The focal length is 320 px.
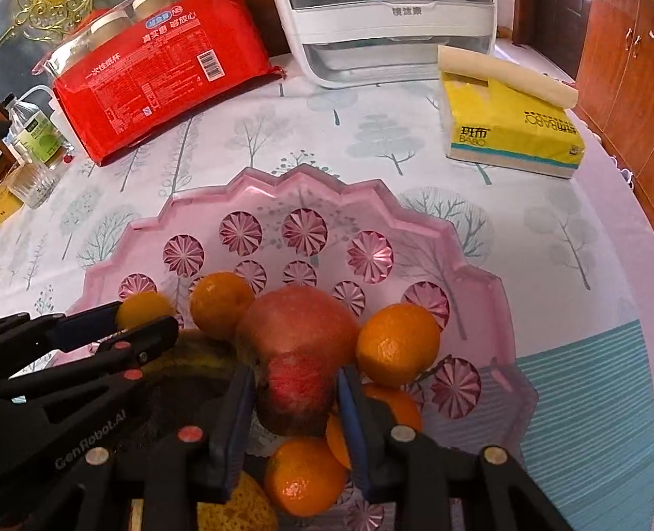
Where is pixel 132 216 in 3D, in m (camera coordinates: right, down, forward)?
(-0.210, -0.058, 0.295)

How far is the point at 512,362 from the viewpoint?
0.115 metres

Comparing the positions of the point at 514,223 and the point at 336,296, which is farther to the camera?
the point at 514,223

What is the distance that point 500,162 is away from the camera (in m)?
0.248

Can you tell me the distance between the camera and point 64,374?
7.9cm

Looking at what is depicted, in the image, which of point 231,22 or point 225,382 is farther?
point 231,22

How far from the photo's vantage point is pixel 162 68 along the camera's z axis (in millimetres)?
305

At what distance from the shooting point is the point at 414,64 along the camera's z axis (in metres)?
0.325

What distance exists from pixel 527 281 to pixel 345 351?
0.155m

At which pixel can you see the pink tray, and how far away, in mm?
[241, 189], 191 mm

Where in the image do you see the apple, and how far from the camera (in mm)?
(299,328), 140 mm

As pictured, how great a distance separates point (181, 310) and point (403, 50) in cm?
36.1

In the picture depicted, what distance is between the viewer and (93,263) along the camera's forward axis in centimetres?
27.4

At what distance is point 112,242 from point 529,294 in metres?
0.387

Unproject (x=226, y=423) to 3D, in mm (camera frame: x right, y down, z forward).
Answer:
(-27, 43, 75)

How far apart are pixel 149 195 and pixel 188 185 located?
0.178 ft

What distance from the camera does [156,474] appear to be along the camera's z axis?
51 mm

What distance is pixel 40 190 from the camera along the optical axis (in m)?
0.371

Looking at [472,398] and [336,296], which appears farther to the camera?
[336,296]

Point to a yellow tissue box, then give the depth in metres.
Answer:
(510, 134), 0.219 metres

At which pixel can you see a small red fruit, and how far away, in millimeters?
(296, 392), 116 millimeters
